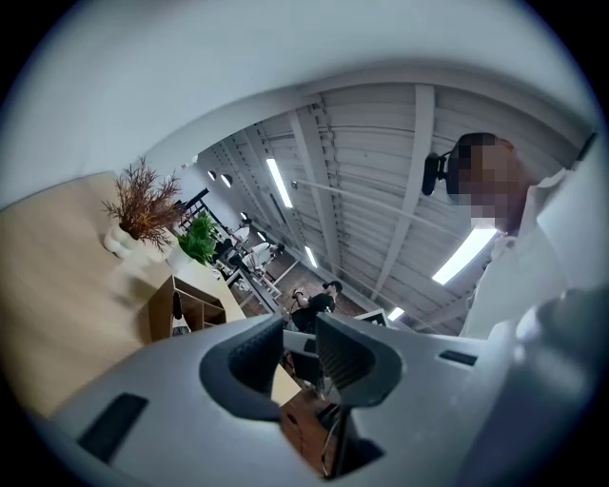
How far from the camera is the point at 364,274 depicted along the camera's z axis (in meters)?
4.174

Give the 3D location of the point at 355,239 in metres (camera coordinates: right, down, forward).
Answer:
(1.231, -0.087, 3.341)

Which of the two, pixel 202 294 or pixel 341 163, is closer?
pixel 202 294

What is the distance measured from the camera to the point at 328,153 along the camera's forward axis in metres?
2.111

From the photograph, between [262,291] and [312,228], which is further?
[312,228]

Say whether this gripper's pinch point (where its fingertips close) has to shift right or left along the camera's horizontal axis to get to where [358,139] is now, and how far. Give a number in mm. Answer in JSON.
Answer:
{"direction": "right", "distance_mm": 708}

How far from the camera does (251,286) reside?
1858 mm

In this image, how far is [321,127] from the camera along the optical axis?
5.967ft

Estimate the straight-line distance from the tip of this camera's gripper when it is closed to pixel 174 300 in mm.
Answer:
305

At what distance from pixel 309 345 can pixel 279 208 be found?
4.557 m

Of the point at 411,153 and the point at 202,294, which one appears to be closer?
the point at 202,294

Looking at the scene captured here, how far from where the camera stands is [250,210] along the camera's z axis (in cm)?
545.6

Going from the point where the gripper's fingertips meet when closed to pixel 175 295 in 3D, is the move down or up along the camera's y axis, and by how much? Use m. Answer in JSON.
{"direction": "down", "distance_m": 0.055}

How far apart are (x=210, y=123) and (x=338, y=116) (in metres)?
1.547

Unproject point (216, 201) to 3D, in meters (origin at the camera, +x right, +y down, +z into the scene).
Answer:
(-3.226, -1.538, 4.716)

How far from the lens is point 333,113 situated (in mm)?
1521

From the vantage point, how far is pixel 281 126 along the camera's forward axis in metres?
2.285

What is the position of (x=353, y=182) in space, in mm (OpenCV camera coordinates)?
(815, -1006, 2205)

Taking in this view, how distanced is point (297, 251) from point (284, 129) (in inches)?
148.99

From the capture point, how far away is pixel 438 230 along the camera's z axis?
160.2cm

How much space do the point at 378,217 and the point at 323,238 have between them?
7.219 feet

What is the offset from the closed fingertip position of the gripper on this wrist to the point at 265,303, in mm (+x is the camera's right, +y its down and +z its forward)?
(-483, 709, 1569)

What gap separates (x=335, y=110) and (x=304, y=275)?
4.630 meters

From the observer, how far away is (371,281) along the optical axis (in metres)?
4.135

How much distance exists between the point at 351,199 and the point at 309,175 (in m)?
0.876

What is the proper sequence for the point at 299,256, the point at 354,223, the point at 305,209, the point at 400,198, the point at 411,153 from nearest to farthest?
the point at 411,153 < the point at 400,198 < the point at 354,223 < the point at 305,209 < the point at 299,256

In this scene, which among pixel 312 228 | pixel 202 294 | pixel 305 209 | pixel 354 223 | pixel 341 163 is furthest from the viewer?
pixel 312 228
